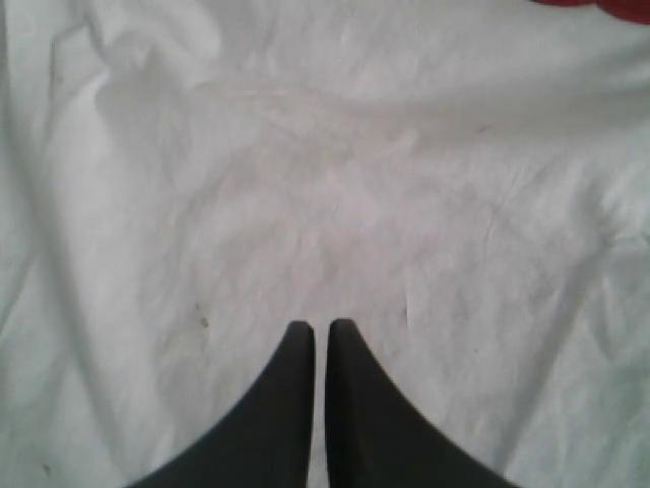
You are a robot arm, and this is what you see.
Query: The surface at (273,92): how much farther than the surface at (550,347)? Report lengths in centimeters. Just the number.
Result: 4.2
Query: For the surface at (633,273) and the surface at (95,137), which is farther from the camera?
Result: surface at (95,137)
Query: From the camera, how far is the surface at (214,412)? Report lengths in centimeters. Just the number.
Result: 22.5
Query: How far off is the surface at (635,27) from whoever took this picture? Report lengths in centimeters. Just the number.
Result: 19.5
